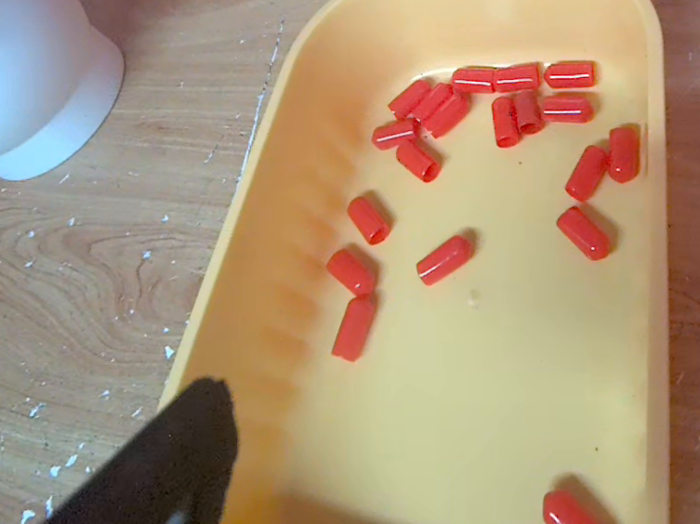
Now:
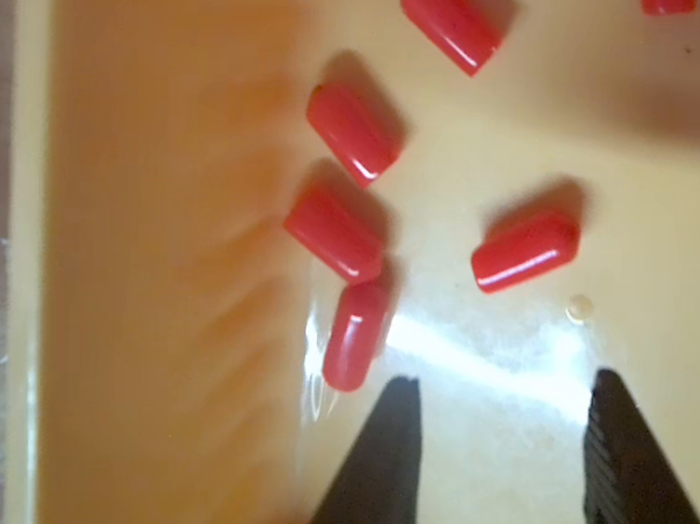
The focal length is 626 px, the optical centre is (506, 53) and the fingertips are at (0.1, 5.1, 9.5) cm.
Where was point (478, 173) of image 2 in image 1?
[425, 234]
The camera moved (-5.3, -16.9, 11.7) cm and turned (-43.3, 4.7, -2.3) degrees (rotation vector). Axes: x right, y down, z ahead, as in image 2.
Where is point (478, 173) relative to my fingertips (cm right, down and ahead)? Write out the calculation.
In image 1: (425, 234)
Lens distortion: small
Corrected for the turn = (425, 234) rotated by (43.3, -4.7, 2.3) degrees = (363, -275)
Shift in y = -275 - 173 = -448 px
Pixels from centre = -275 - 53 = -328 px
Depth = (focal length * move down - pixels from centre * move ahead) / shift = (626 * (-16.9) - (-328) * 11.7) / (-448) = (-10579.4 - (-3837.6)) / (-448) = -6741.8 / (-448) = 15.0 cm
Right of the camera ≈ -0.7 cm
Down from the camera ≈ 2.7 cm
From the fingertips = (right, down, depth) - fingertips = (-0.7, 2.7, 15.0) - (0.1, 5.1, 9.5) = (-0.8, -2.4, 5.5) cm
Between the fingers? no
